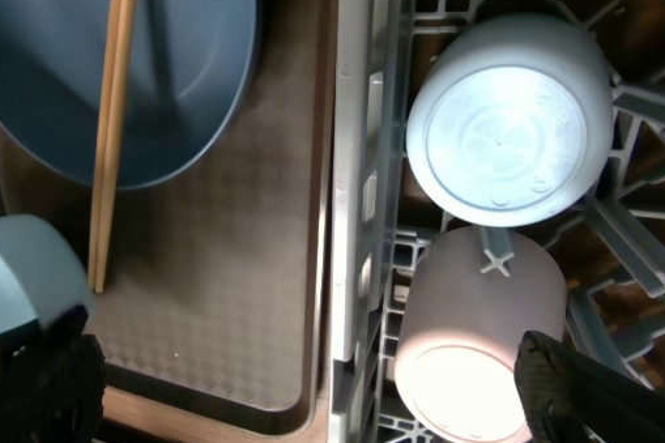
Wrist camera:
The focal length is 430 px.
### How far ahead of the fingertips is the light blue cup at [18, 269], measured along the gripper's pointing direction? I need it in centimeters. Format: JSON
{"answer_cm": 15.3}

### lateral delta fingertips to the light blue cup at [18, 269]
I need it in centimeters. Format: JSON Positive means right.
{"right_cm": -17.8}

